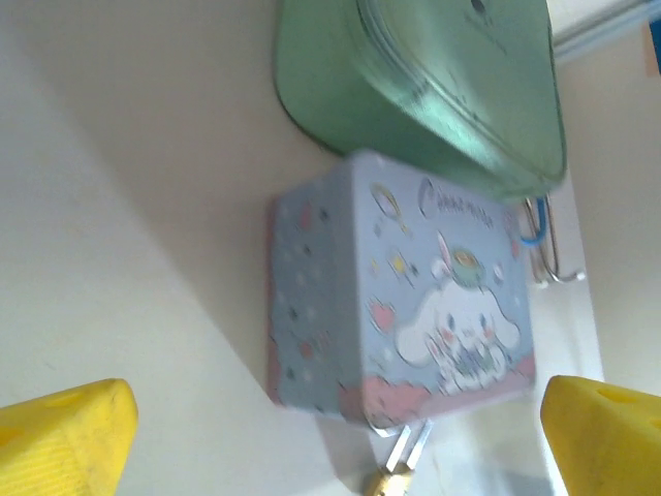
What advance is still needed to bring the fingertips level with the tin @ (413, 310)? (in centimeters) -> 9.8
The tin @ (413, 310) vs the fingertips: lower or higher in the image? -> higher
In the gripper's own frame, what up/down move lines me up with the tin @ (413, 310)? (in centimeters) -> down by 4.3
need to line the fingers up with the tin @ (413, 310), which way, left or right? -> right
